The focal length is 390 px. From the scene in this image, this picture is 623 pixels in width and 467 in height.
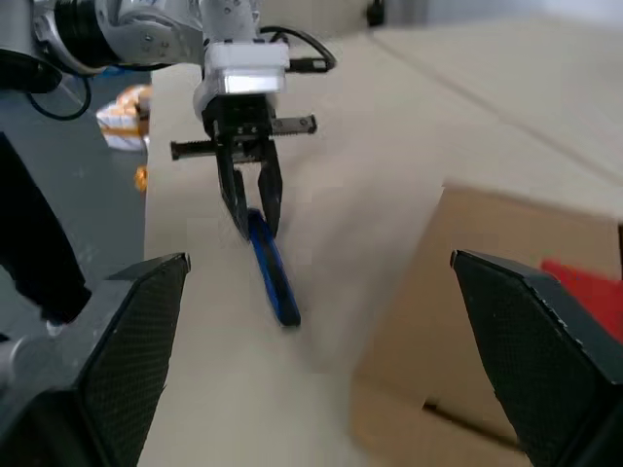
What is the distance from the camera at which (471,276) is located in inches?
3.73

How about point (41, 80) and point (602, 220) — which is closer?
point (602, 220)

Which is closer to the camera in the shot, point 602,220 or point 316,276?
point 602,220

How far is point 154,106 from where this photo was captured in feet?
1.741

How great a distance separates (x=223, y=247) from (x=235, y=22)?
0.509 feet

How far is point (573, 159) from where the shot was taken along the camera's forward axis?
13.59 inches

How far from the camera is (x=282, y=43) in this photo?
0.249 metres

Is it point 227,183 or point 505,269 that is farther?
point 227,183

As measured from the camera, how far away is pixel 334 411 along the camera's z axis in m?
0.190

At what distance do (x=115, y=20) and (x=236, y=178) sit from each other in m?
0.146

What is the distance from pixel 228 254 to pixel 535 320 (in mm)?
241

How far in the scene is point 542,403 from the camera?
0.067m

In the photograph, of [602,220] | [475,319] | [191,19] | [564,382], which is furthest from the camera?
[191,19]

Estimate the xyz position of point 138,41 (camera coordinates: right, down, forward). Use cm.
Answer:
(-12.3, -14.3, 28.2)

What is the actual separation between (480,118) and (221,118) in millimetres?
301

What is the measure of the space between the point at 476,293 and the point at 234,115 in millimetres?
216

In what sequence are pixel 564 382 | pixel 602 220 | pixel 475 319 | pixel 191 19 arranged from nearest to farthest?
1. pixel 564 382
2. pixel 475 319
3. pixel 602 220
4. pixel 191 19

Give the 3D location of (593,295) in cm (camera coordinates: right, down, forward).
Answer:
(11.4, 2.4, 15.0)

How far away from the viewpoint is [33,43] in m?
0.285

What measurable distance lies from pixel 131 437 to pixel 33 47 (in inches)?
12.96

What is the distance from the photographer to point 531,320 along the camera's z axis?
0.229 ft

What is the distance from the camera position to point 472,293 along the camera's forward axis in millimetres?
95

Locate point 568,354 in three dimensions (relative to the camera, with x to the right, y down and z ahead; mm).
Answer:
(43, 19, 62)
